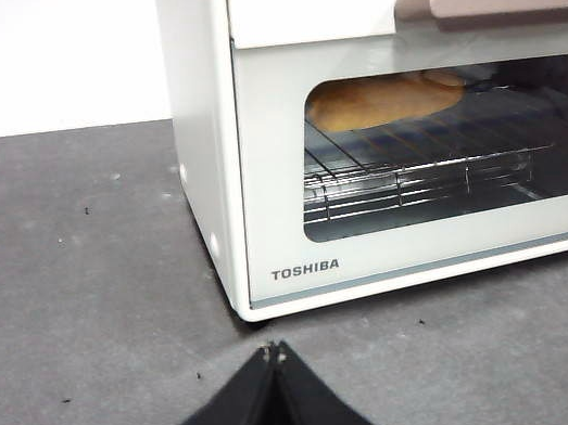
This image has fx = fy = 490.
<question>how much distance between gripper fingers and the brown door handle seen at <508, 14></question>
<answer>0.18 meters</answer>
